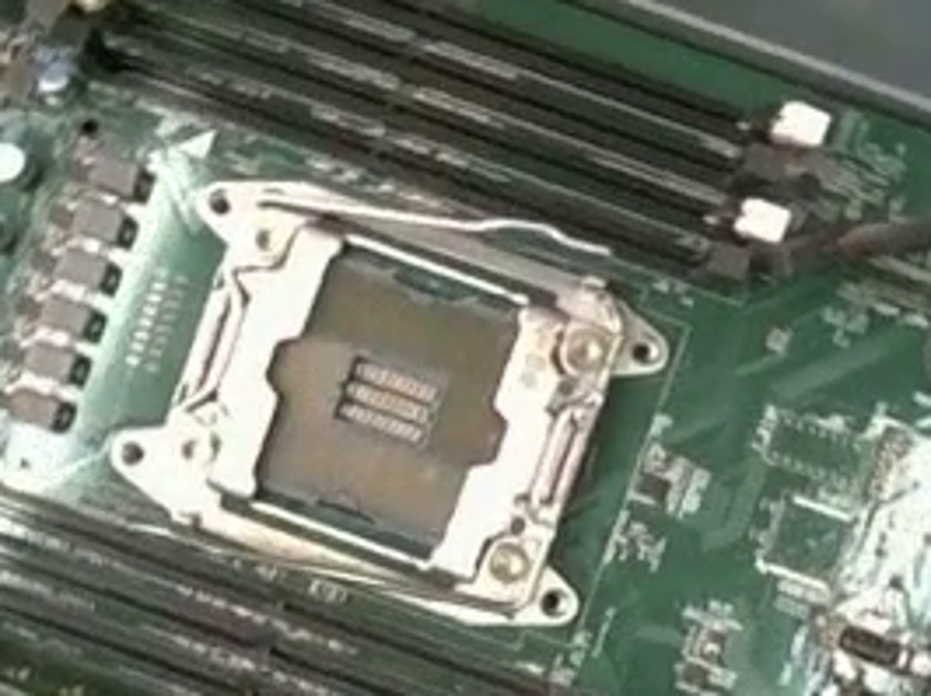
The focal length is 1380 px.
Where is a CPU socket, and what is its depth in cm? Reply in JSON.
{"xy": [397, 382], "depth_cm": 29.0}
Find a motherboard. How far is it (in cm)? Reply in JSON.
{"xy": [288, 459], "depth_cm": 29.1}
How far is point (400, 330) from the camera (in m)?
0.289
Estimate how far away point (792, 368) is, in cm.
28.8
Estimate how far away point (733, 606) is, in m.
0.290
